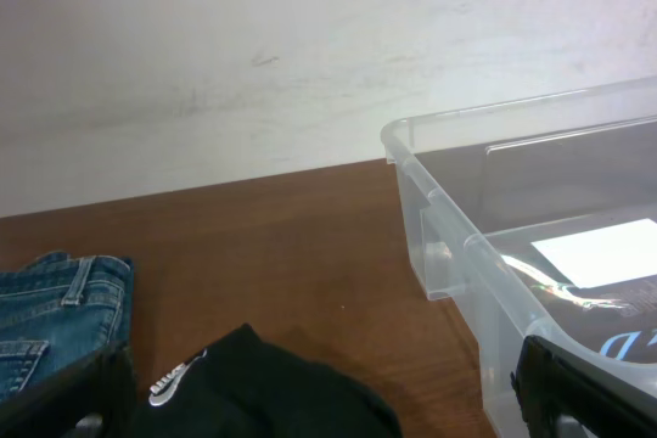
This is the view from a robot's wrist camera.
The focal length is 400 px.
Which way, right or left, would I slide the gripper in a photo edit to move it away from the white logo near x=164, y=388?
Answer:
Right.
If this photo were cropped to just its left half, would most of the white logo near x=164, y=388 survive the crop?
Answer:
Yes.
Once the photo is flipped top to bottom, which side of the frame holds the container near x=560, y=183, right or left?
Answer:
Right.
